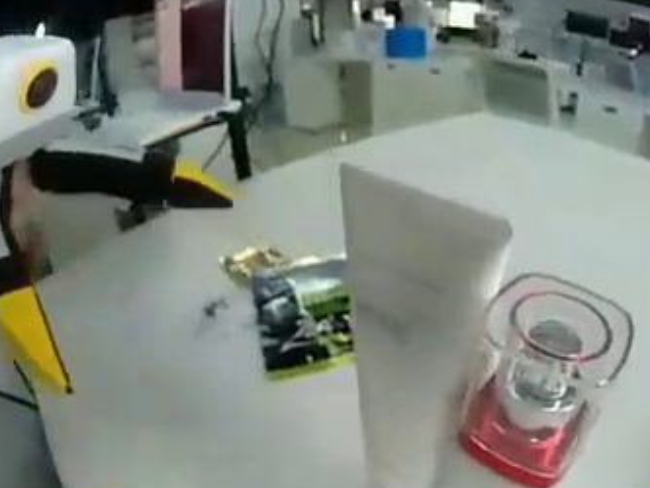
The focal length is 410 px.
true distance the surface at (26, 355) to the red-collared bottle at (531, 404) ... 17.7 centimeters
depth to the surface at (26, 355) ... 12.8 centimeters
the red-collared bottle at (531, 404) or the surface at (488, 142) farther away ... the surface at (488, 142)
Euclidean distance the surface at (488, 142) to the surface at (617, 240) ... 44.3 centimeters
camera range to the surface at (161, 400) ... 29.5 centimeters
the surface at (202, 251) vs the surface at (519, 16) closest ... the surface at (202, 251)
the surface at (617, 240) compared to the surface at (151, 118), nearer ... the surface at (617, 240)
